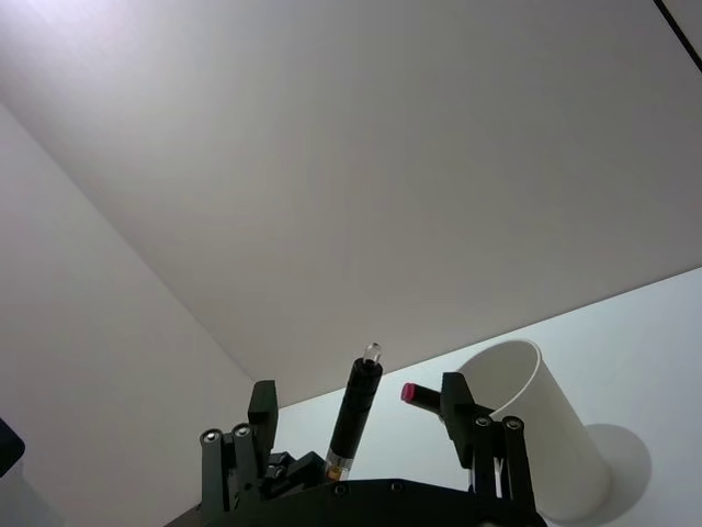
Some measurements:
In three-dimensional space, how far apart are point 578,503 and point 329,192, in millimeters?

about 451mm

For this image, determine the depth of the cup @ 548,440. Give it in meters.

about 0.292m

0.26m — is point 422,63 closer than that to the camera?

no

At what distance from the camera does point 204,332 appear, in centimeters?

about 93.7cm

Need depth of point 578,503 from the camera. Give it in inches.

about 11.8in

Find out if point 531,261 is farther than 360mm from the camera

yes

